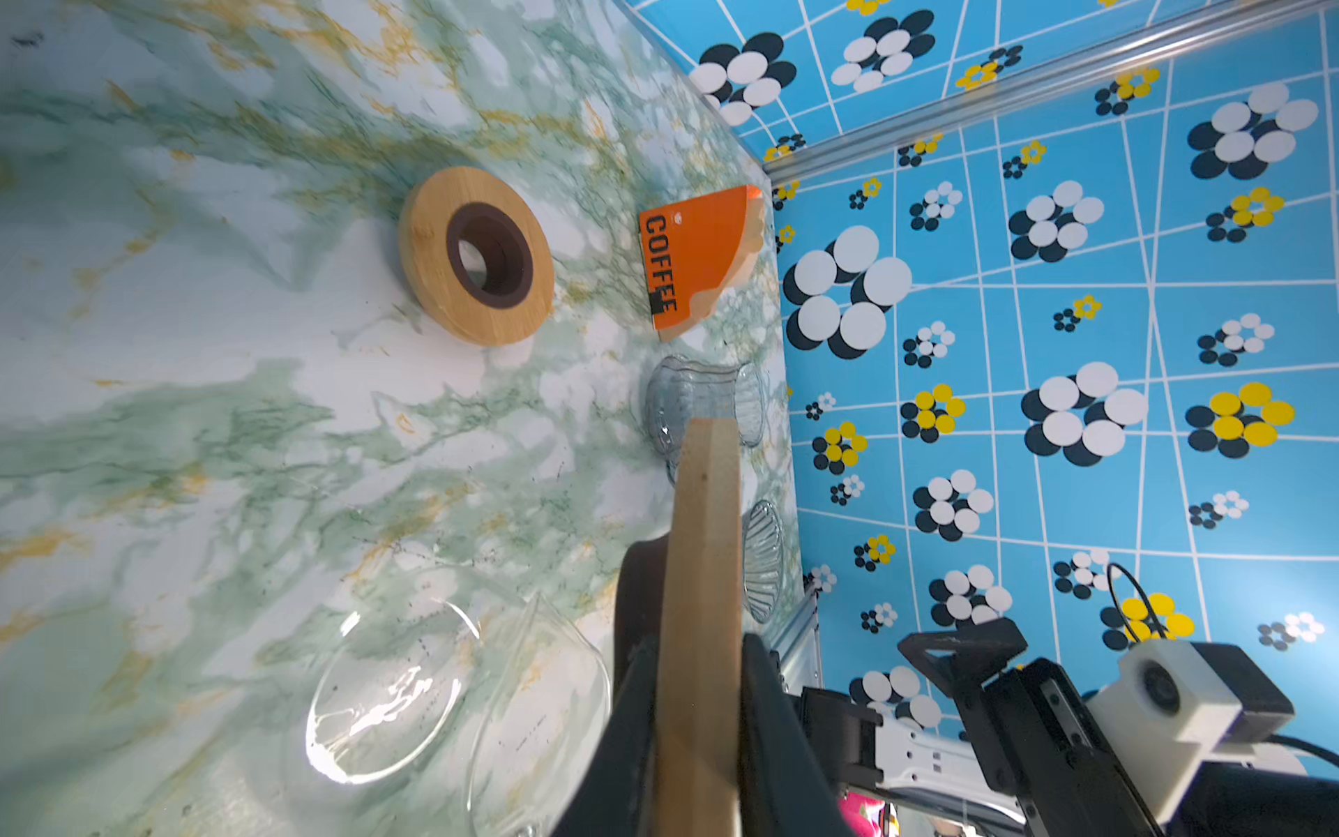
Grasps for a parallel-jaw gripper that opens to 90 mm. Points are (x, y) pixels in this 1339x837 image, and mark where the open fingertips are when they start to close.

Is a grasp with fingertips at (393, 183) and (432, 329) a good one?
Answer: No

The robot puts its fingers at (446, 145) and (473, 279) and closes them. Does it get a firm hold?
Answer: Yes

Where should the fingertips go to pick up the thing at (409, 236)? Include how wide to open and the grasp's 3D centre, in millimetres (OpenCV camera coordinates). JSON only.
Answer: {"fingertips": [[471, 268], [512, 359]], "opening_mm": 60, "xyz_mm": [-135, -44, 307]}

